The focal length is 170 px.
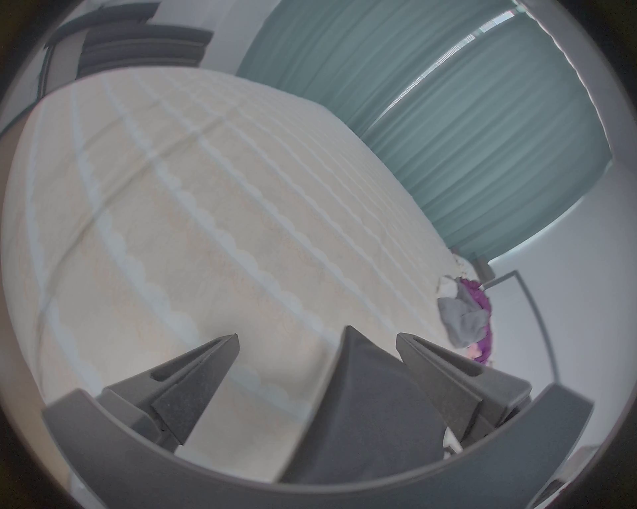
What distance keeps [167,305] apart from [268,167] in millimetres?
222

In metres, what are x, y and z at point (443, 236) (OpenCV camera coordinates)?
(1.192, -0.177, 1.404)

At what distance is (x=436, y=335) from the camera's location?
32.4 centimetres

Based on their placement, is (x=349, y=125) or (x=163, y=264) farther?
(x=349, y=125)

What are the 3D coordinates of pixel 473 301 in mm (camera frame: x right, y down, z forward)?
(504, 151, 425)

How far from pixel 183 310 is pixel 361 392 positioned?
6.86 inches

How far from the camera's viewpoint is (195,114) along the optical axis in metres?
0.19

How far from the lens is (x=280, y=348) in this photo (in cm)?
13.2

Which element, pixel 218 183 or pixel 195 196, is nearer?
pixel 195 196

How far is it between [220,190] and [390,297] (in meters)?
0.29

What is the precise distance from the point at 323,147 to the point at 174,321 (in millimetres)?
492

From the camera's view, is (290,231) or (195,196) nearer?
(195,196)

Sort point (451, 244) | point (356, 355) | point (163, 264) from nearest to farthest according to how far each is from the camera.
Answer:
point (163, 264) → point (356, 355) → point (451, 244)

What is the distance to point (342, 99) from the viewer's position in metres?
1.10

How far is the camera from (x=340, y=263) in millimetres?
230

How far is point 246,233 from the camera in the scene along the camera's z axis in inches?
6.48

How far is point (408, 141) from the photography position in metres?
1.11

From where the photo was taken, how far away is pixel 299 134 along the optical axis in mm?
376

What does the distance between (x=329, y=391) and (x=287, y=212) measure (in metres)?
0.20

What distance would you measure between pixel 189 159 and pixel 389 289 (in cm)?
34.4

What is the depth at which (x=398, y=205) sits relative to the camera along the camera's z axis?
627 mm

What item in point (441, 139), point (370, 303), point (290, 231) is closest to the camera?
point (290, 231)

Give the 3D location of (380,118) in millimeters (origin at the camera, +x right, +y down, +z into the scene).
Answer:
(492, -1076, 1091)
